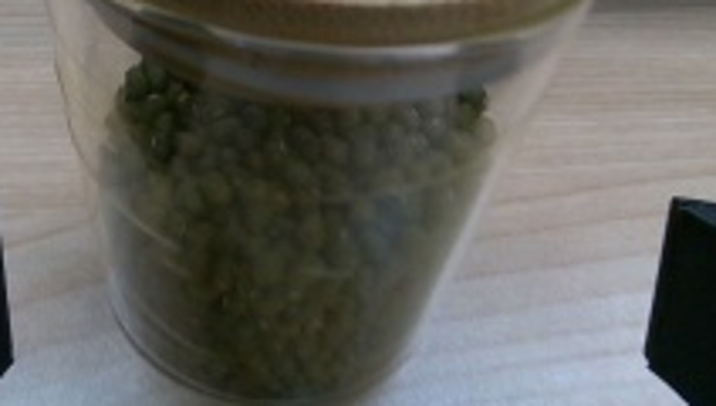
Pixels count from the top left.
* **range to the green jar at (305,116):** 7.0 cm
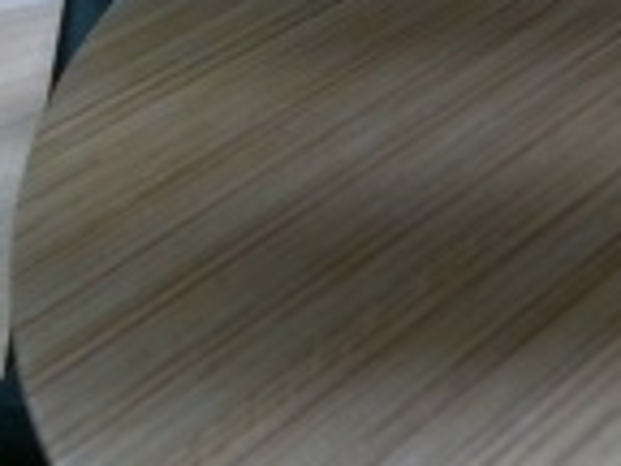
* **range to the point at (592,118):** 7.2 cm
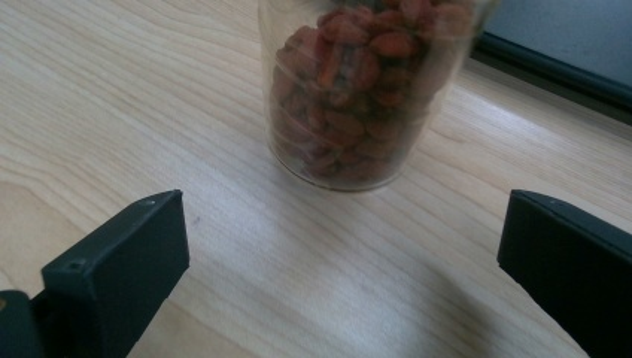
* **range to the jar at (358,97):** 9.3 cm
